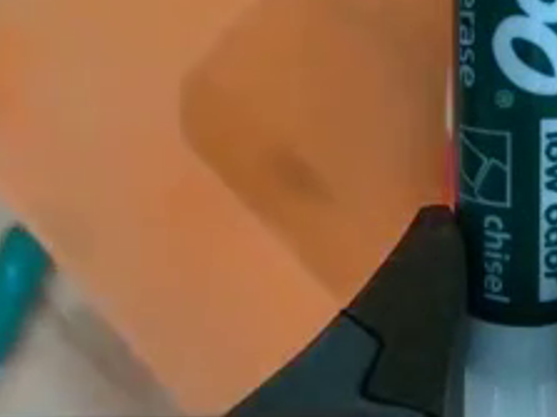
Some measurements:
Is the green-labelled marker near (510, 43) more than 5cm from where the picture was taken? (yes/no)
Yes
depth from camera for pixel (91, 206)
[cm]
Approximately 22.7cm
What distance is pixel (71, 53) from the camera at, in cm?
Approximately 22.8cm
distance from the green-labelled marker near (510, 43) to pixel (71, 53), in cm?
Approximately 16.5cm
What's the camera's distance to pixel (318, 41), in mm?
Approximately 204mm
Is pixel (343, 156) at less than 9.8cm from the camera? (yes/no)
No
